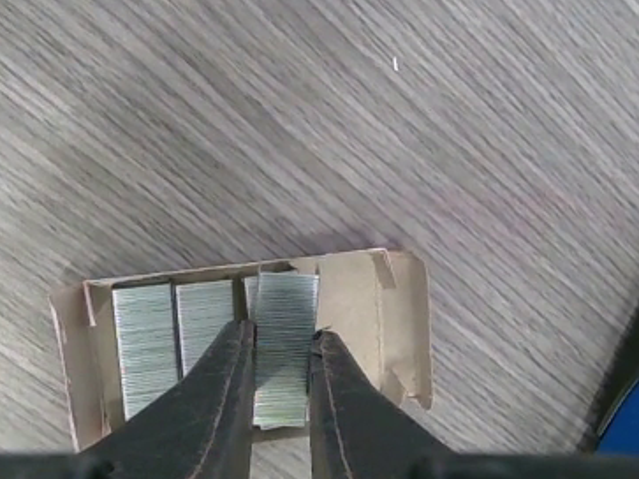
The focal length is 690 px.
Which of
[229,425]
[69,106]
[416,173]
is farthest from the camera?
[416,173]

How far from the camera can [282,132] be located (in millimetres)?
156

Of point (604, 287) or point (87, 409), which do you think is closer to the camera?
point (87, 409)

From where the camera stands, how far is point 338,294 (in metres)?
0.163

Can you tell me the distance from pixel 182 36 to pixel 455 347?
99mm

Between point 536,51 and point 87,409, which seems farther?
point 536,51

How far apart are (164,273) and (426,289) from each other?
0.062 meters

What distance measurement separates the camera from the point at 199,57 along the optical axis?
14.9 cm

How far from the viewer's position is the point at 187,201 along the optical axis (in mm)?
152

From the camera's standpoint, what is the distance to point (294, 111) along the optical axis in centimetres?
15.6

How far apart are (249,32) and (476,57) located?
55 mm

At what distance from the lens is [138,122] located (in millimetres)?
147

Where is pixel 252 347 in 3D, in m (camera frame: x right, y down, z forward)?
(-0.013, 0.022, 0.137)

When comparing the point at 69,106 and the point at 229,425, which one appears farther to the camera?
the point at 69,106

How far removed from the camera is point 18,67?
0.139 m

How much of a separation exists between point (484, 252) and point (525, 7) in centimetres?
6.0

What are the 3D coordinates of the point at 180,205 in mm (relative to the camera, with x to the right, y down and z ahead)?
(-31, -8, 152)

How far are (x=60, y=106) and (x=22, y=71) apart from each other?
0.010 m

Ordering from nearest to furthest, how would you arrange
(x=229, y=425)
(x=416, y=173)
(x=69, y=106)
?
1. (x=229, y=425)
2. (x=69, y=106)
3. (x=416, y=173)

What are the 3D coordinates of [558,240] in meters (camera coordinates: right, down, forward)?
(0.061, 0.000, 0.179)

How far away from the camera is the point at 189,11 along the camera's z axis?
0.147 meters

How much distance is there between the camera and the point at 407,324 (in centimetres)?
16.7
